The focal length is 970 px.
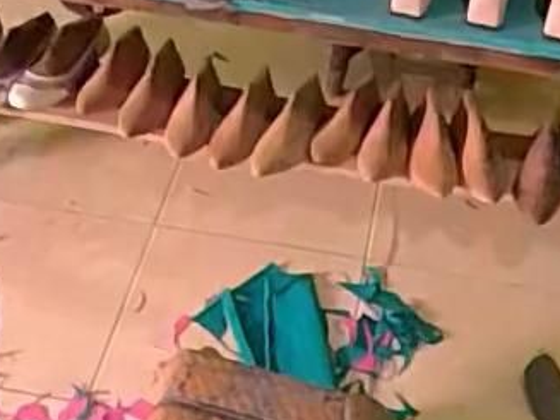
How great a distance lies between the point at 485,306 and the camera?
1743 mm

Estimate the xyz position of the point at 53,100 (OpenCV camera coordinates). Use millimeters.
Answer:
(-394, -191, 1716)

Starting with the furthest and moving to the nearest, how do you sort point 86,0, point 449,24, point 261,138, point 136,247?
point 136,247 > point 261,138 > point 86,0 > point 449,24

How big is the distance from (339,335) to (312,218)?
0.29 meters

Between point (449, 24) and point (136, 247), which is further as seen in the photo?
point (136, 247)

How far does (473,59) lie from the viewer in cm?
129.4

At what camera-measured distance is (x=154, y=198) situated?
1.94m

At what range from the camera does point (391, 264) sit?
6.029 ft

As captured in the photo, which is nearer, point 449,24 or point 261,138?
point 449,24

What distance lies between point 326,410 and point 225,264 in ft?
1.98

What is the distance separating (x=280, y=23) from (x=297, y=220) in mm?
657

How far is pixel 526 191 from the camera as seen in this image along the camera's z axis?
1.66 metres

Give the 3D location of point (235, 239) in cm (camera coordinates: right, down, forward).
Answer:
(-8.5, 5.6, 186.9)

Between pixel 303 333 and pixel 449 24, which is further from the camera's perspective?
pixel 303 333

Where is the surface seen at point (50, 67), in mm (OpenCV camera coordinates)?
(-418, -259, 1793)

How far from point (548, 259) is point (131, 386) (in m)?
0.78

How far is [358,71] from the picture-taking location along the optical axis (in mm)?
2030

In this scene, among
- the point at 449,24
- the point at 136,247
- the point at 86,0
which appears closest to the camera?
the point at 449,24

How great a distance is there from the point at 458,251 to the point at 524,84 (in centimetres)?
43.2

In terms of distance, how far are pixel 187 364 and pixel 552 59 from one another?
643 mm

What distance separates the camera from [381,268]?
6.034ft

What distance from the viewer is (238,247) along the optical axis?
72.94 inches

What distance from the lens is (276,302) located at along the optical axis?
173.9 centimetres
